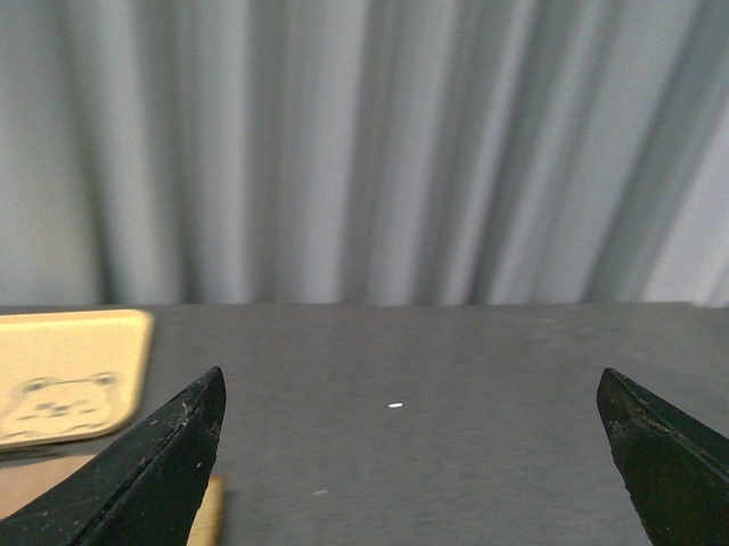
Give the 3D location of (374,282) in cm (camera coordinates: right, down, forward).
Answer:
(1.5, 0.7, 75.6)

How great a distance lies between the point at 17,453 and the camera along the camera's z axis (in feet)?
1.296

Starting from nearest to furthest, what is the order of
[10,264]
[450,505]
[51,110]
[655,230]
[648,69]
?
[450,505] → [51,110] → [10,264] → [648,69] → [655,230]

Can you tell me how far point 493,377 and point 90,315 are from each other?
535 millimetres

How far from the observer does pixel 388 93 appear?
24.77 inches

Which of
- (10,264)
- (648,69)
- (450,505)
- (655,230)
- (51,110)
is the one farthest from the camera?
(655,230)

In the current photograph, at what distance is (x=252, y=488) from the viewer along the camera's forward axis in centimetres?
39.6

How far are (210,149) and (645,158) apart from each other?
656mm

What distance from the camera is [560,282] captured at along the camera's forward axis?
80.2cm

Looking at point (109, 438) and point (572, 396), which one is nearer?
point (109, 438)

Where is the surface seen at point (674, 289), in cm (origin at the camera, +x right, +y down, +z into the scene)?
(57.4, 2.1, 83.4)

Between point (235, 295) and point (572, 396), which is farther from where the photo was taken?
point (235, 295)

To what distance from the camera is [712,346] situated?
2.476 feet

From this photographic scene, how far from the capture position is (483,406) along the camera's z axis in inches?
21.18

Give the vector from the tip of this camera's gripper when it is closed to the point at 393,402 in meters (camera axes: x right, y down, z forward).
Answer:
(0.025, 0.121, 0.424)

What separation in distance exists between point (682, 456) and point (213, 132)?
0.628 m

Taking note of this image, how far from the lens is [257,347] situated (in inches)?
23.11

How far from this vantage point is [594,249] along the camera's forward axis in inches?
30.60

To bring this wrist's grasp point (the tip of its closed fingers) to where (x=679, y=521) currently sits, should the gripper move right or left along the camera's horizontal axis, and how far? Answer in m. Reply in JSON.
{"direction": "right", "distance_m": 0.046}

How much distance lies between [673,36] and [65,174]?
0.824 m

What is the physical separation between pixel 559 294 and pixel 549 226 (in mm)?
143

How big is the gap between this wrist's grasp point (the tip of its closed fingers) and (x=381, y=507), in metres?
0.346

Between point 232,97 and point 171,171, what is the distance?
0.435ft

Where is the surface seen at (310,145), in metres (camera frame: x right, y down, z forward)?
(-0.077, -0.186, 0.632)

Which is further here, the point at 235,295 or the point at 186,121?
the point at 235,295

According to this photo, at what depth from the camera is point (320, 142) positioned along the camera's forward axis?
0.629 m

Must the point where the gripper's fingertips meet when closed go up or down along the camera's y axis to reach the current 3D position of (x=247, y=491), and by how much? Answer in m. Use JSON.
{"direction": "down", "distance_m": 0.164}
